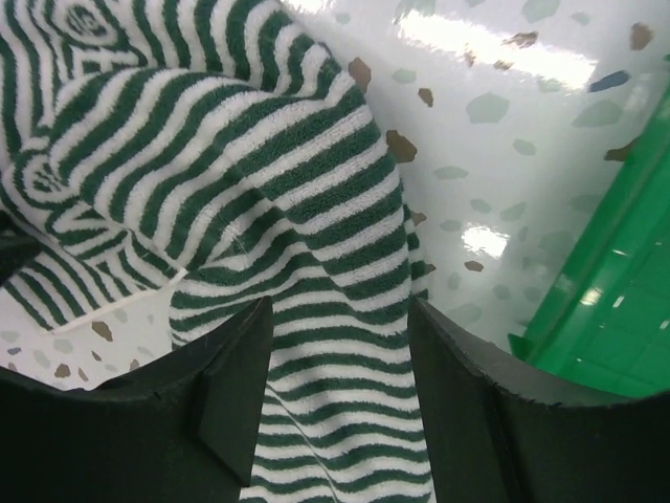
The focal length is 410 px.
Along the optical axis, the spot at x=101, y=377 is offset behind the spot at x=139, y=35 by 0.122 m.
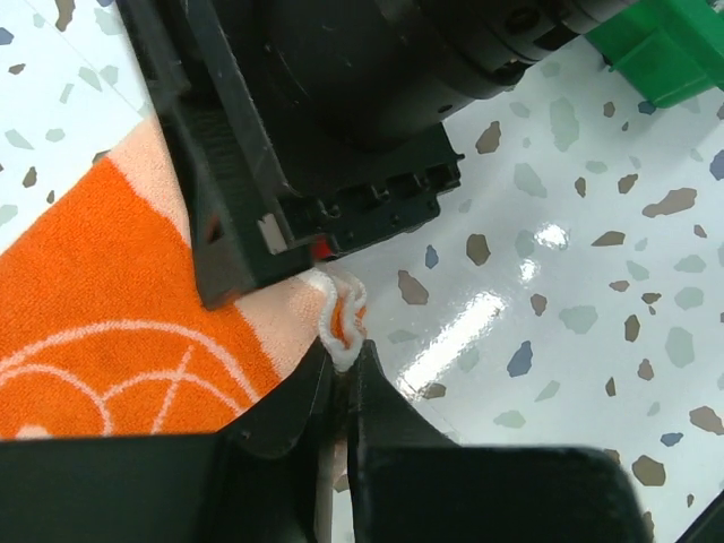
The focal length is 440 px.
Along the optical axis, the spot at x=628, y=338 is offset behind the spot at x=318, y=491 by 0.159 m.
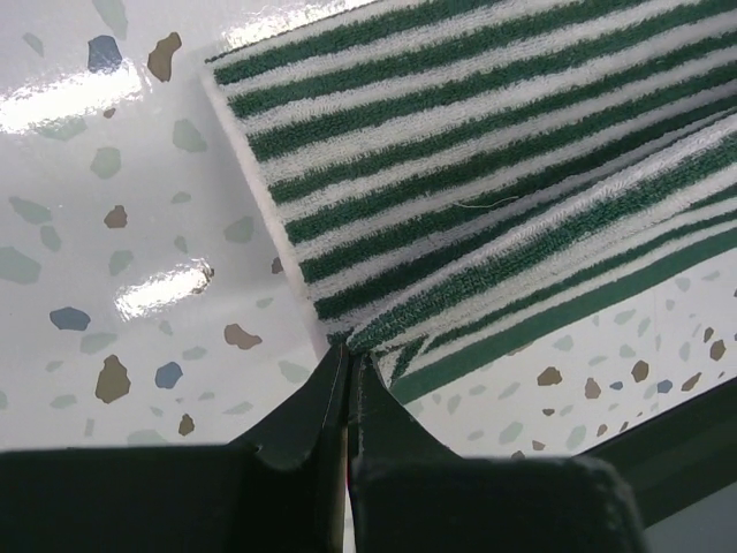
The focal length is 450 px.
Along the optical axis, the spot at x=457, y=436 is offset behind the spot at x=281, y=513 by 0.244 m.
